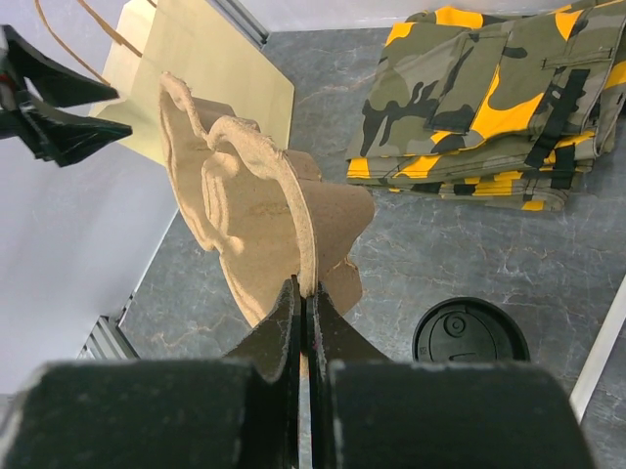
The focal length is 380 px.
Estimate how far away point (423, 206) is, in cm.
47.0
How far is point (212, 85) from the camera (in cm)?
54.2
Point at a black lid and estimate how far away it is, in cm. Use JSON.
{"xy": [462, 329], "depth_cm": 29.5}
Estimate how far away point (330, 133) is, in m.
0.608
